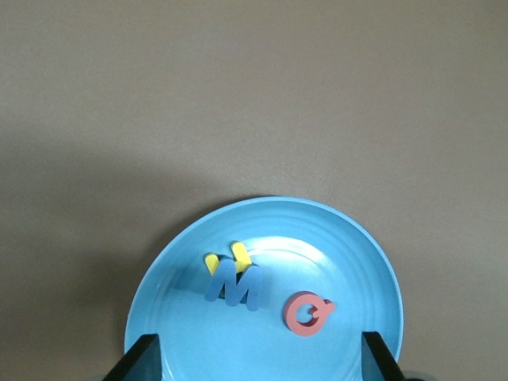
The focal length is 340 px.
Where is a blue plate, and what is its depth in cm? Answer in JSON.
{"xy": [235, 366], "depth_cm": 25.0}
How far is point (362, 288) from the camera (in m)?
0.27
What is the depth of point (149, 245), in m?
0.23
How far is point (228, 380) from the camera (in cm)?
24.9
